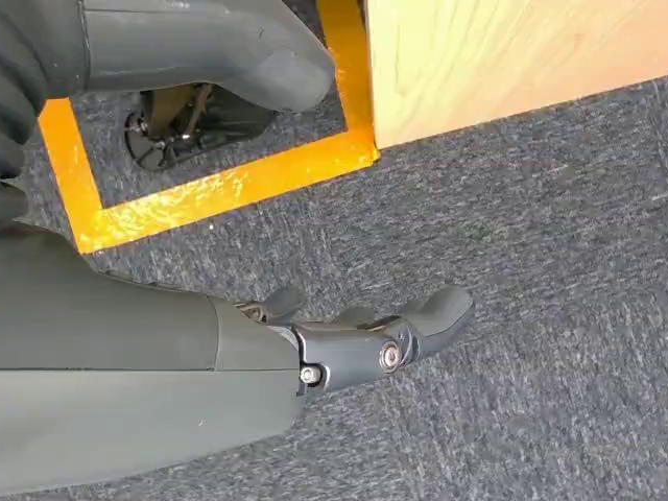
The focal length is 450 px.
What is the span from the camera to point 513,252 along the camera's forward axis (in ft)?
1.912

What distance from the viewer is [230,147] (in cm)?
61.7

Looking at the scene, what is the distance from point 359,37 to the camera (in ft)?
1.946

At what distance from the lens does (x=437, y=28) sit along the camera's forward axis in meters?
0.259

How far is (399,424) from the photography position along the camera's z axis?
0.614 meters

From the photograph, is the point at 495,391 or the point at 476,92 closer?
the point at 476,92

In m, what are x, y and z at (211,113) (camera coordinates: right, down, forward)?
(-0.156, -0.175, 0.580)

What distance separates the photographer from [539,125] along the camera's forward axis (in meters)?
0.570

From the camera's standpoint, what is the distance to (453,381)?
0.603 metres

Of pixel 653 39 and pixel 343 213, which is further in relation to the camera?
pixel 343 213

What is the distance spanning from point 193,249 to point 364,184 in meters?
0.251

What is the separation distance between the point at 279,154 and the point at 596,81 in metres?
0.391

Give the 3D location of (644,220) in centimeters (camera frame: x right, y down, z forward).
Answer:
(39.8, -3.8, 56.2)

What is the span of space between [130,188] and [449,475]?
0.592m

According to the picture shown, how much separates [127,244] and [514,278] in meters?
0.528

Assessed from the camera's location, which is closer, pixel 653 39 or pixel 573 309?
pixel 653 39

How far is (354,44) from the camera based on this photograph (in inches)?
23.39

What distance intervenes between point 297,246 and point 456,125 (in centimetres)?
25.7

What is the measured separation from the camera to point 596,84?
0.504m

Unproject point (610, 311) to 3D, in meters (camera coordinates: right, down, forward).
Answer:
(0.361, 0.080, 0.574)

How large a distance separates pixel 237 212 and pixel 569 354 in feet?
1.582
